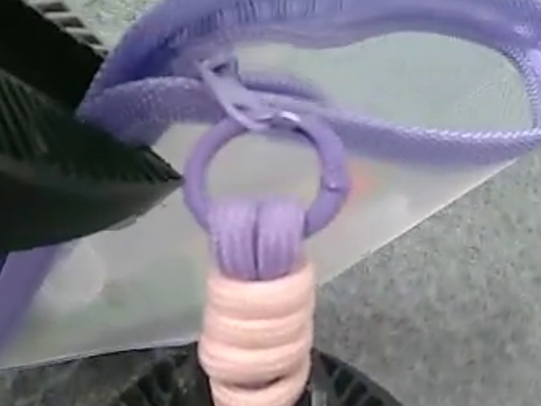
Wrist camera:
Q: Can you tell how far the point at (259, 257) is from the camera?
Options: 56 mm | 112 mm | 28 mm | 14 mm
A: 112 mm
Q: Now determine: the point at (294, 361) or the point at (90, 103), which is farther from the camera?
Options: the point at (294, 361) | the point at (90, 103)
A: the point at (90, 103)
Q: Tell me how far into the scene the point at (60, 213) sits, measured from the camera.
Options: 82 mm | 129 mm | 34 mm | 53 mm
A: 129 mm
Q: Of the point at (112, 379) and the point at (229, 362), which has the smaller depth?
Options: the point at (229, 362) | the point at (112, 379)
A: the point at (229, 362)
Q: Can you tell how far the point at (276, 291) is from the camera?
Options: 112 mm | 211 mm
A: 112 mm
Q: need distance the point at (259, 257) to the point at (276, 291)
(in millimetres)
A: 6 mm.
